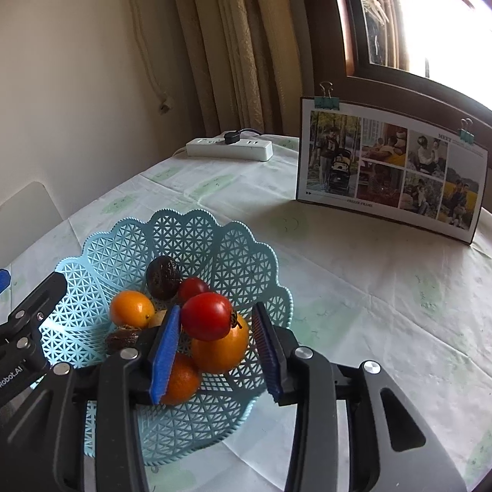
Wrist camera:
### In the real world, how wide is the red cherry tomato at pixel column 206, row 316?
Around 0.027m across.

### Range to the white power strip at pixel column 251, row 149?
Around 0.416m.

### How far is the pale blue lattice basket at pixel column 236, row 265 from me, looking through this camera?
That's 0.197m.

